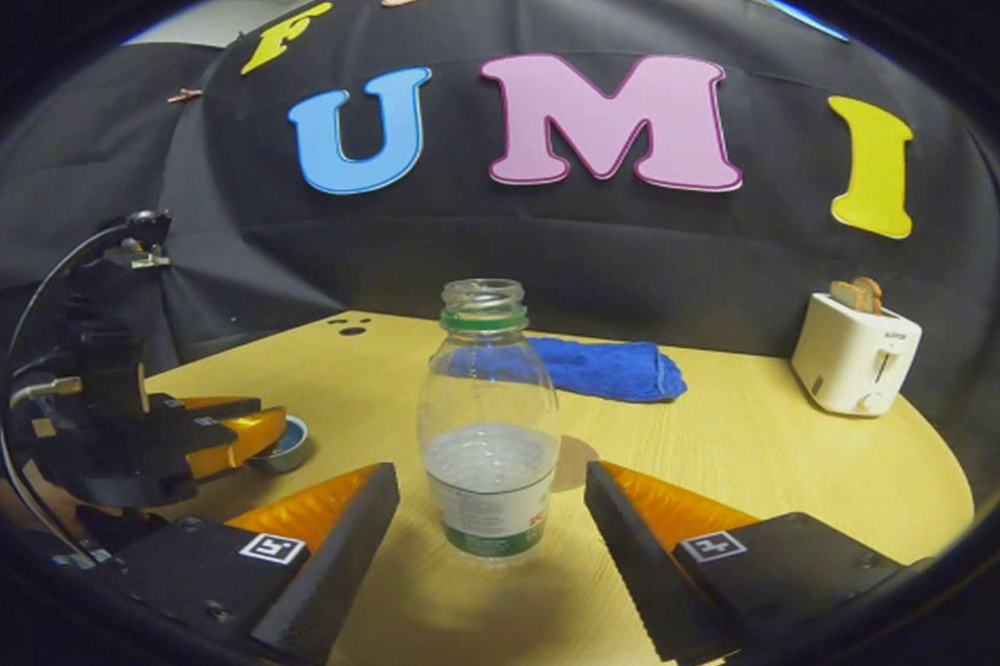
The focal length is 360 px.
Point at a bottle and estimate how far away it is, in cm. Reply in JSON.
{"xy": [489, 419], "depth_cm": 15.1}
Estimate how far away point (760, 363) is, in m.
0.519
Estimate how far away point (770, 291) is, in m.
0.453
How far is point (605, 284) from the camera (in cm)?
57.5
